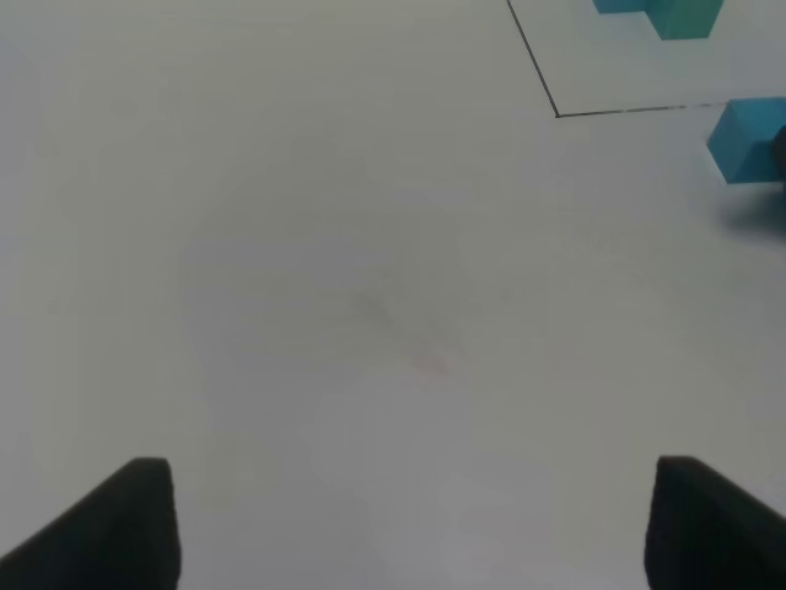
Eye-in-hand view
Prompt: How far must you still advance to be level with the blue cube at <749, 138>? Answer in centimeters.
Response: It's 38.3 centimeters.

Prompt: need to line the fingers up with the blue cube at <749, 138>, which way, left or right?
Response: For the blue cube at <749, 138>, it's right.

